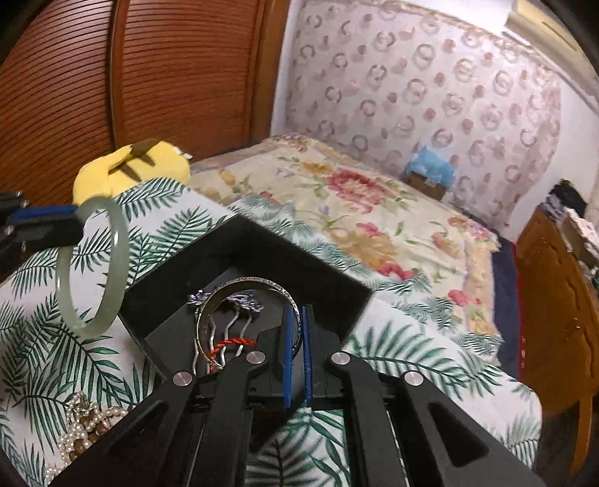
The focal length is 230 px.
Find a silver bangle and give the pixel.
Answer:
(204, 320)

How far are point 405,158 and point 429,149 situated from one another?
8.63 inches

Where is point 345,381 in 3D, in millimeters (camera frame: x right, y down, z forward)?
(16, 47, 69)

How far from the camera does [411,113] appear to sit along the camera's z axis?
4.798 ft

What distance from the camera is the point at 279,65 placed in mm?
1646

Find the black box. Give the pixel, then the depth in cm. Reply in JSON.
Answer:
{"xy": [261, 248], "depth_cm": 19.2}

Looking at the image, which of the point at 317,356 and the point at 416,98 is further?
the point at 416,98

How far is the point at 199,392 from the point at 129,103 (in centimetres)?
91.6

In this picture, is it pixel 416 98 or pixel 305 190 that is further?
pixel 416 98

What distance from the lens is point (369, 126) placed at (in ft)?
5.56

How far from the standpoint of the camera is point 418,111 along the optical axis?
142.5cm

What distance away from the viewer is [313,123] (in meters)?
1.92

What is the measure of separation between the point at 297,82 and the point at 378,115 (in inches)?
31.02

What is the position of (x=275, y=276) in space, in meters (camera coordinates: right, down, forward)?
(-0.020, 0.028, 0.194)

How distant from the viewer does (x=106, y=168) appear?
17.05 inches

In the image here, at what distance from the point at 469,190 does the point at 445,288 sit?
1360 mm

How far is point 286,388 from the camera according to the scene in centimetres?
6.8

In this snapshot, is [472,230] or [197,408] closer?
[197,408]

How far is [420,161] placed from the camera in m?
1.58
